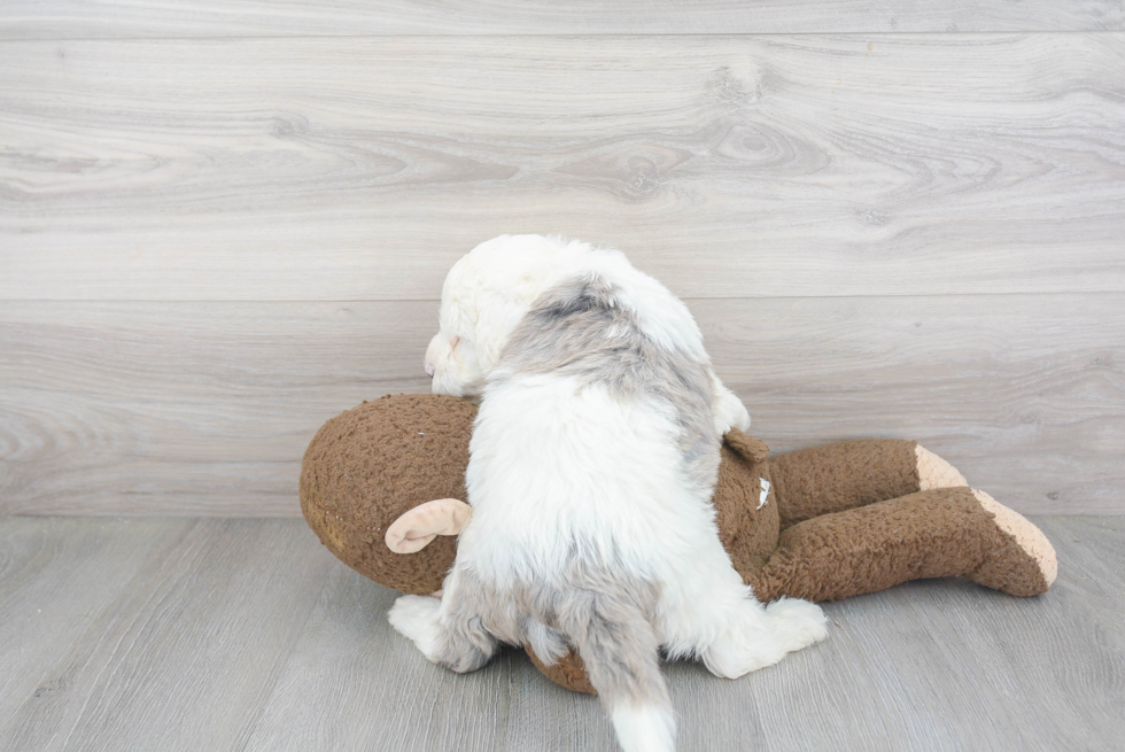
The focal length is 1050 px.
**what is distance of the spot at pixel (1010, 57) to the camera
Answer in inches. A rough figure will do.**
30

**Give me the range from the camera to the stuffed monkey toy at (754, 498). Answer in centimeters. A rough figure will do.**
70

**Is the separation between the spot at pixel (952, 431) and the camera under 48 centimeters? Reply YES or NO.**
NO.

